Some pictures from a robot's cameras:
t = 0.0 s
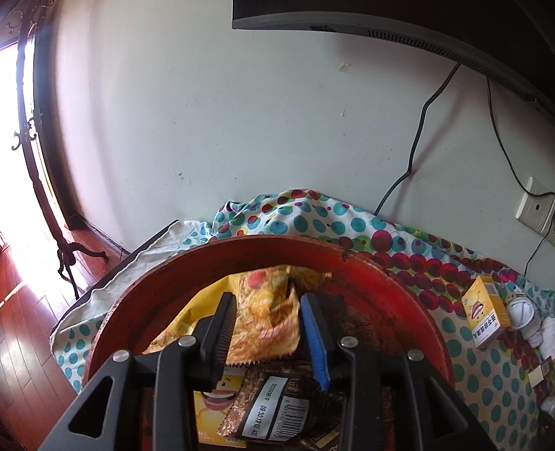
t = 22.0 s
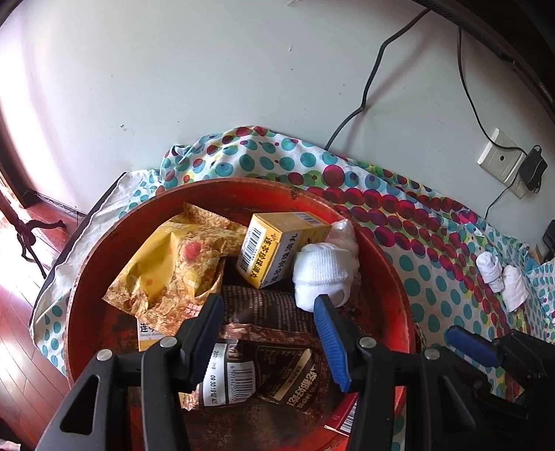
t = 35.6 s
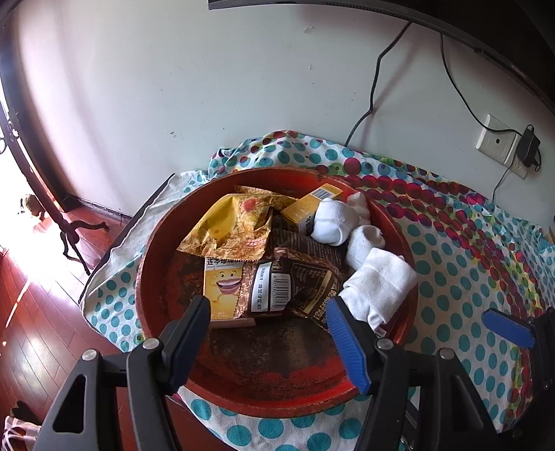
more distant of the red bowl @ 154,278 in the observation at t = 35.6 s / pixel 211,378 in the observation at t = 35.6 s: The red bowl @ 154,278 in the observation at t = 35.6 s
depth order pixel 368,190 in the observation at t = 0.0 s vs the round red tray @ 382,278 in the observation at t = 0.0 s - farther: Pixel 368,190 in the observation at t = 0.0 s
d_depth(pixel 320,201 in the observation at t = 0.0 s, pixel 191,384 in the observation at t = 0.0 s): 32.4 centimeters
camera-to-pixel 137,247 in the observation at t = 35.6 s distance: 47.6 centimeters
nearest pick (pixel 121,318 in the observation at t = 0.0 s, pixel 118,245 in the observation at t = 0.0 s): Pixel 121,318 in the observation at t = 0.0 s
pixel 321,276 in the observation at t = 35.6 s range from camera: 22.0 centimeters
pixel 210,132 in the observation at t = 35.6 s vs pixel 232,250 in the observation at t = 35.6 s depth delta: 28.9 centimeters
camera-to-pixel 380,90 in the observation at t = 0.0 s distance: 27.2 centimeters
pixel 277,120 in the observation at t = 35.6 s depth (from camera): 45.1 centimeters
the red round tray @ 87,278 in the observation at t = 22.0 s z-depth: 16.1 centimeters
